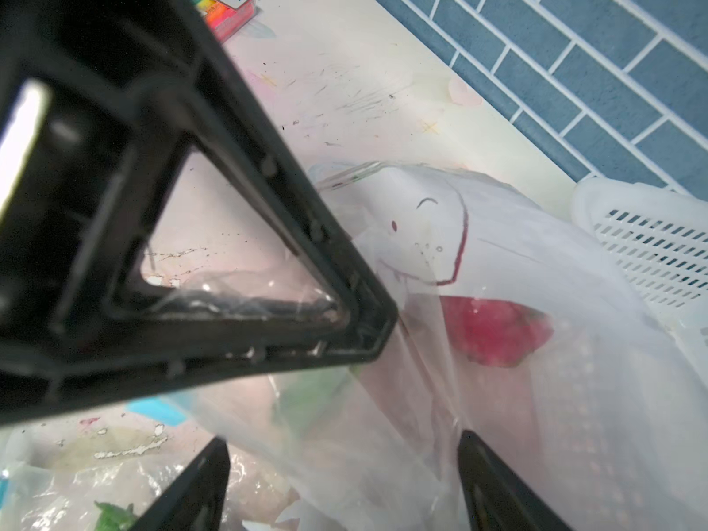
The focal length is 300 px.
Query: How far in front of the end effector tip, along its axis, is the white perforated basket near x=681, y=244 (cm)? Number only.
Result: 17.8
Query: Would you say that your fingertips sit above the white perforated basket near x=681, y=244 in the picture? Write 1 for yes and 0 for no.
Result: 0
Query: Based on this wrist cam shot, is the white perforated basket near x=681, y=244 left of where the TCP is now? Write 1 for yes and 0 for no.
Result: 0
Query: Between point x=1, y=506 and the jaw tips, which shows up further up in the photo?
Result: the jaw tips
